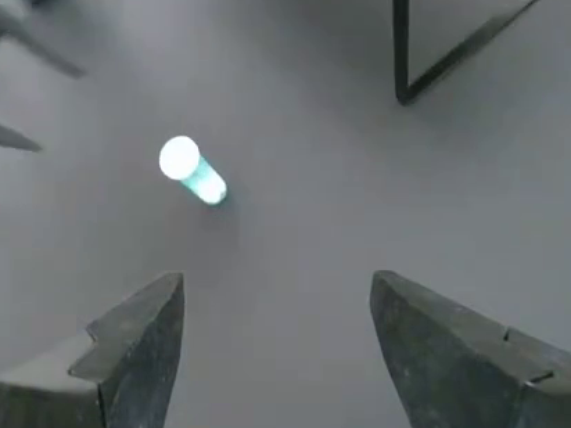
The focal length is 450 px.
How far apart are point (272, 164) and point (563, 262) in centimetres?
19.2

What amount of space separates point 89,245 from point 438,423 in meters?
0.34

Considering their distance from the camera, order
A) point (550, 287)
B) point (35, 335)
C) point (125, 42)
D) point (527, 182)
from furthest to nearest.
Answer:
point (125, 42) > point (35, 335) > point (527, 182) > point (550, 287)

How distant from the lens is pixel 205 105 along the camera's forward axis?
1.250ft

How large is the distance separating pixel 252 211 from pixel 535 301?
183mm

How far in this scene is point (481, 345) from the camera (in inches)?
2.80

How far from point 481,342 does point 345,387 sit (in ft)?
0.72

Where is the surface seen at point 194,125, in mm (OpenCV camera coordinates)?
(-78, -76, 377)

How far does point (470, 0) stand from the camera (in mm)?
349

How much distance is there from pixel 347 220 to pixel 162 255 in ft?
0.46

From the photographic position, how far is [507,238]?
28.1 centimetres

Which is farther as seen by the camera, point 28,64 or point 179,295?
point 28,64

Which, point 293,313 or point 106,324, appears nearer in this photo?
point 106,324

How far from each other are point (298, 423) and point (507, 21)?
30.8cm

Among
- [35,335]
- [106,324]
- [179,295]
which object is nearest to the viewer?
[106,324]

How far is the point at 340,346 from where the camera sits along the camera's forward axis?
282 millimetres

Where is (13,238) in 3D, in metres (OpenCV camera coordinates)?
(-0.251, 0.023, 0.385)

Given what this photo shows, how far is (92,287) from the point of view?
1.129 feet

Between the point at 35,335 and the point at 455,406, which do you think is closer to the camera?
the point at 455,406

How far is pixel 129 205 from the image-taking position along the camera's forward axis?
364mm

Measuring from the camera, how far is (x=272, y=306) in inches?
11.89

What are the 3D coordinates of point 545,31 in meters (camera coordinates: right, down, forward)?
(0.175, -0.125, 0.324)

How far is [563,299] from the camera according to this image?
0.861ft
